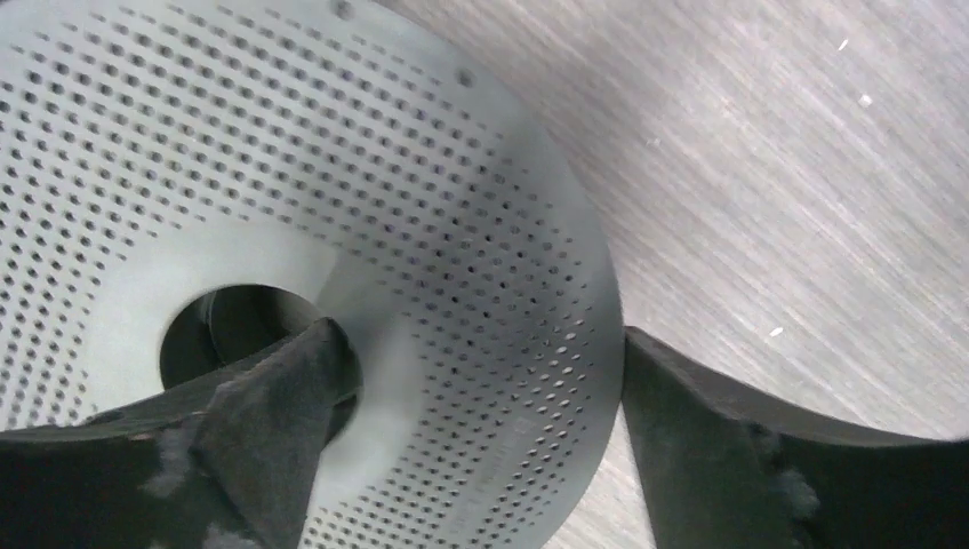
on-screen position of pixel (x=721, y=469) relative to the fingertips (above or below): below
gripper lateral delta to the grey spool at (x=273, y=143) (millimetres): left 48
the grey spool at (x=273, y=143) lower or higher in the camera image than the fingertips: higher
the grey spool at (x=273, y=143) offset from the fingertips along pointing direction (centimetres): 1.6
